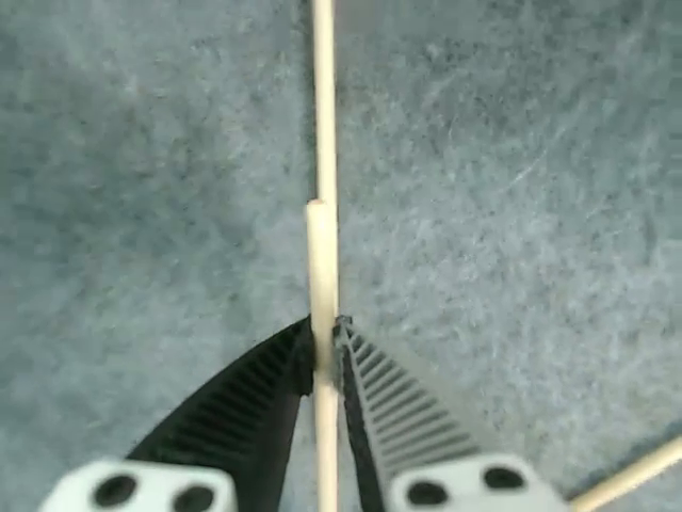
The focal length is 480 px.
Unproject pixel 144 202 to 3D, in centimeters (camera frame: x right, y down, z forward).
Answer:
(-6.8, -1.9, 16.7)

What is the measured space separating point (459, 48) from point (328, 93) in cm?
4.0

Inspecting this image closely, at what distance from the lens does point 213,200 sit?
0.16 m

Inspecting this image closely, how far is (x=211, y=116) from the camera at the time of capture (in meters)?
0.16

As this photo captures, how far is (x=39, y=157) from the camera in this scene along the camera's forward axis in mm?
167

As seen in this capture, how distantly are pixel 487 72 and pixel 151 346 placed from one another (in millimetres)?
151

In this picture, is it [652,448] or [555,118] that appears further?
[652,448]

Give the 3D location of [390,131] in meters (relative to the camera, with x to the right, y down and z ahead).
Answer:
(0.016, -0.039, 0.150)

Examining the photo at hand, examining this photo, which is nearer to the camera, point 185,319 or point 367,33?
point 367,33

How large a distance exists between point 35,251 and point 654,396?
8.91 inches

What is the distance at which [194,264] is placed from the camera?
172 mm

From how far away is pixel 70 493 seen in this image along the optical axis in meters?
0.07

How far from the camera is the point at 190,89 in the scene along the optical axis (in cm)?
15.4

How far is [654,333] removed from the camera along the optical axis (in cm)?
15.9

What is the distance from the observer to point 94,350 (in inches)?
7.38

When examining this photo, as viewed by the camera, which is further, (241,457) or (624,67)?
(624,67)

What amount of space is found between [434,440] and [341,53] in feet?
0.37

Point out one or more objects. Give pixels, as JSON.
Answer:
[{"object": "chopstick", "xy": [320, 246]}]
